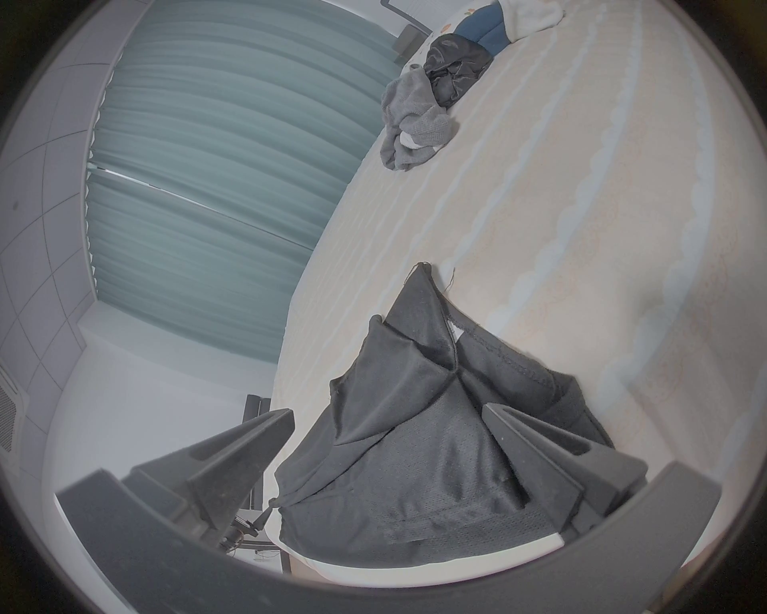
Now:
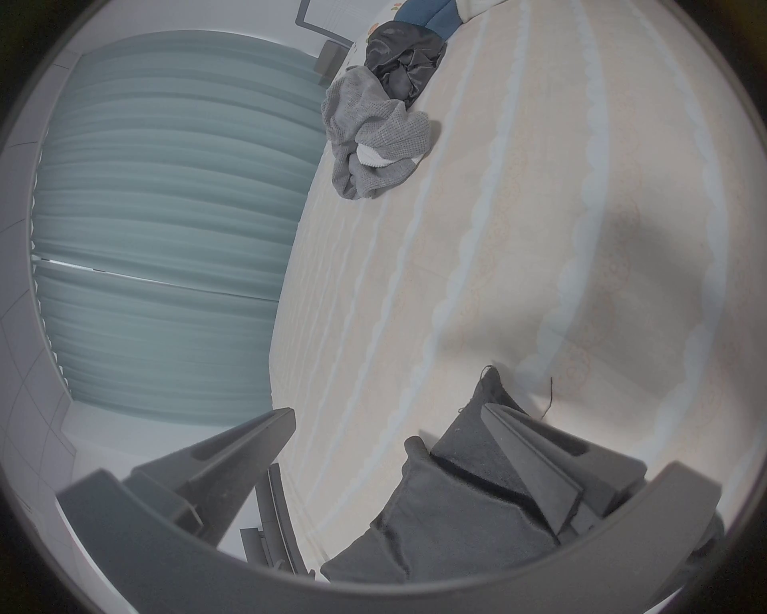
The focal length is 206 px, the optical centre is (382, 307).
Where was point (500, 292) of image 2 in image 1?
[446, 227]
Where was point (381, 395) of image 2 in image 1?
[369, 296]
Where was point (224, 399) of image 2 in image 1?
[240, 328]
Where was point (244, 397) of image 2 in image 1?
[259, 331]
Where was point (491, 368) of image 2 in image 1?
[427, 264]
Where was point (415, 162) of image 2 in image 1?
[435, 150]
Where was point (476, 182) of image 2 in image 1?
[458, 167]
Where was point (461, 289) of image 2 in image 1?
[430, 226]
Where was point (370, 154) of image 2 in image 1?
[408, 139]
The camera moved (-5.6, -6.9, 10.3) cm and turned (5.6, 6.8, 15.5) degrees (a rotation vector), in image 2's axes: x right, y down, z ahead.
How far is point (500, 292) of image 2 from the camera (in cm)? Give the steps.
Same point in image 1: (446, 227)
Lens distortion: too large to triangulate
Depth by eye: about 12.4 cm
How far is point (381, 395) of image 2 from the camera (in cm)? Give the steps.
Same point in image 1: (369, 296)
Lens distortion: small
With the camera's turn undone = (369, 296) rotated by (-5.6, -6.8, -15.5) degrees = (345, 323)
Parallax in y = 323 - 395 = -72 px
Pixels from centre = 323 - 307 = 16 px
Depth = (focal length * move down - pixels from centre * move ahead) / parallax = (206 * (-6.9) - 16 * 10.3) / (-72) = (-1421.4 - 164.8) / (-72) = -1586.2 / (-72) = 22.0 cm
